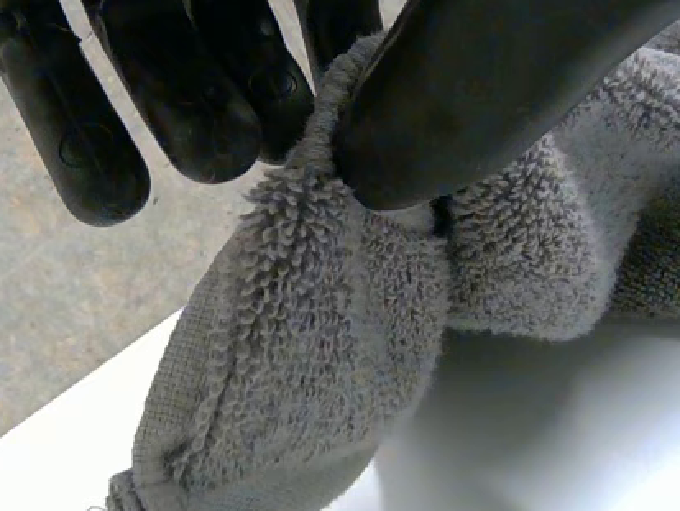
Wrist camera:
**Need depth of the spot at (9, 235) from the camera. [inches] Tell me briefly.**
Estimated at 22.0 in.

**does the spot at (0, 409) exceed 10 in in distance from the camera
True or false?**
true

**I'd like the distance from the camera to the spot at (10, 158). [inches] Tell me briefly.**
The spot at (10, 158) sits about 21.7 in away.

